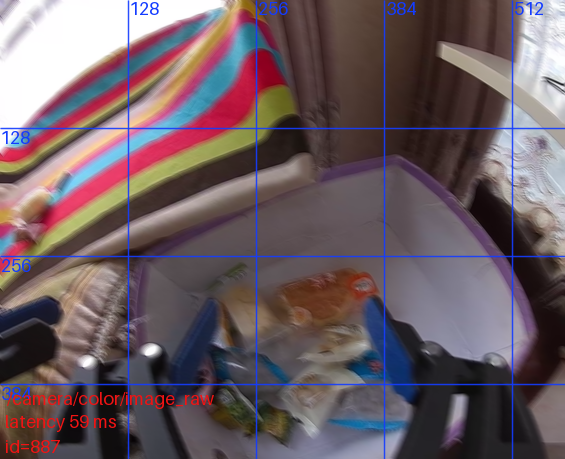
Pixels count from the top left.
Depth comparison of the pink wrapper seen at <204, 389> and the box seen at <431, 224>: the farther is the box.
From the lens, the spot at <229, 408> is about 17 centimetres away.
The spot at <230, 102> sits 27 centimetres from the camera.
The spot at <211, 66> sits 30 centimetres from the camera.
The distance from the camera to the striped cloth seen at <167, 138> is 29 centimetres.
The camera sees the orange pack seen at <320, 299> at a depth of 23 centimetres.
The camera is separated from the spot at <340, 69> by 52 centimetres.
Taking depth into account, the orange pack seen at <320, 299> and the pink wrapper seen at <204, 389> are 15 centimetres apart.
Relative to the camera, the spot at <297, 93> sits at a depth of 53 centimetres.
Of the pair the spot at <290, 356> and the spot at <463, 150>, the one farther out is the spot at <463, 150>.
